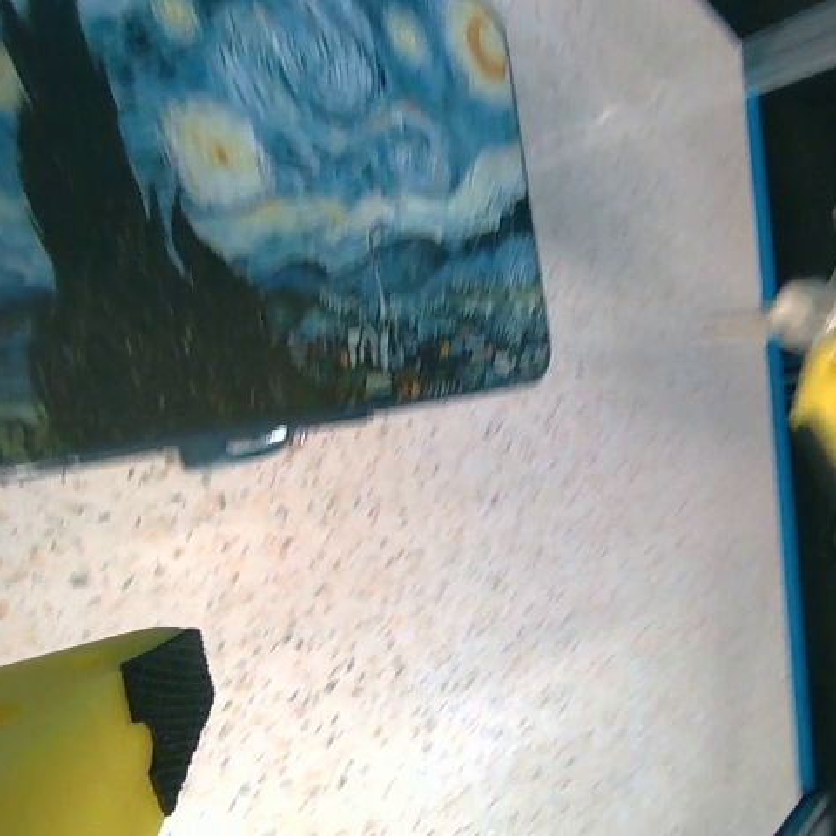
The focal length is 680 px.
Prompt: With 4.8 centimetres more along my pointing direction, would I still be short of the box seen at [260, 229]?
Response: yes

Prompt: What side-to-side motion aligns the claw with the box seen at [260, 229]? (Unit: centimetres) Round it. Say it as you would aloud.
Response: left: six centimetres

